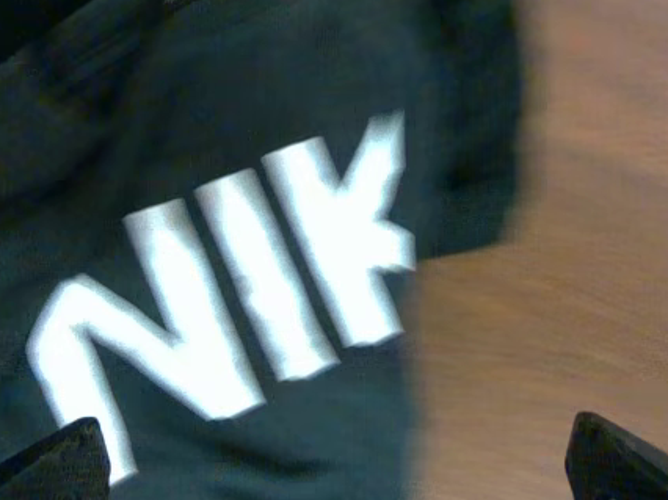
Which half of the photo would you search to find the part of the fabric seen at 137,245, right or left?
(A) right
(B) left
B
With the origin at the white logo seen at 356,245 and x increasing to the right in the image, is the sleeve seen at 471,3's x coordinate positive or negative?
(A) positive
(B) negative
A
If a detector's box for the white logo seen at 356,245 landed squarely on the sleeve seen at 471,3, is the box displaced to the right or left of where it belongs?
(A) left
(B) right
B
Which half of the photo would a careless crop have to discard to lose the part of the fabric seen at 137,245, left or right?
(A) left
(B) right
A
